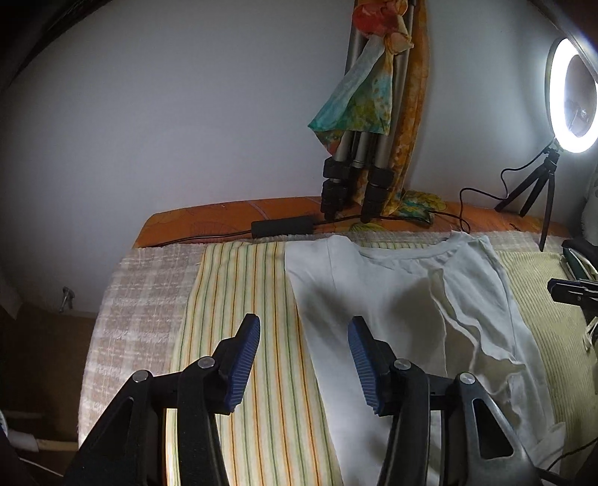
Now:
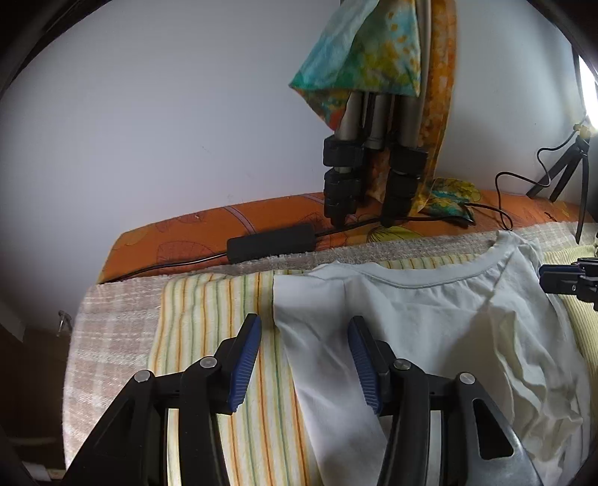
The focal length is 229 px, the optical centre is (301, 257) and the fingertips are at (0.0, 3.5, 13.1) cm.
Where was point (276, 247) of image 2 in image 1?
[286, 229]
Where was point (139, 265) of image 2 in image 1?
[175, 237]
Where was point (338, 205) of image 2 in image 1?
[330, 204]
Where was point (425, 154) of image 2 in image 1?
[392, 172]
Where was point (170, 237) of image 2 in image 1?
[200, 219]
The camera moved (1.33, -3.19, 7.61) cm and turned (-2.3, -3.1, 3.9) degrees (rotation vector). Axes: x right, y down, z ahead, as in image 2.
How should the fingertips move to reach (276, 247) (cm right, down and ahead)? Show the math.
Match in image 1: (286, 229)
Lens distortion: small
Without the rotation = (286, 229) rotated by (2.3, 3.1, -3.9) degrees = (296, 220)
Parallax in y = 220 - 247 = -27 px
Pixels from centre = 220 - 257 = -37 px
Depth = (focal length × move down - pixels from centre × move ahead) / parallax = (229 × (-3.19) - (-37) × 7.61) / (-27) = (-730.51 - (-281.57)) / (-27) = -448.94 / (-27) = 16.6 cm
Right of the camera = (x - centre x) × depth / focal length = (276 - 301) × 16.6 / 229 = -1.8 cm
Down from the camera = (y - centre y) × depth / focal length = (247 - 257) × 16.6 / 229 = -0.7 cm
Offset = (right, down, depth) - fingertips = (-1.8, -0.7, 16.6) - (0.0, 3.5, 13.1) = (-1.8, -4.2, 3.5) cm
Between the fingers? no
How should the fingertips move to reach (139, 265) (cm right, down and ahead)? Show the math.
Match in image 1: (175, 237)
Lens distortion: too large to triangulate
Depth by eye ≈ 17.8 cm
Right of the camera ≈ -15.3 cm
Down from the camera ≈ 0.8 cm
Offset = (right, down, depth) - fingertips = (-15.3, 0.8, 17.8) - (0.0, 3.5, 13.1) = (-15.3, -2.7, 4.7) cm
Between the fingers? no
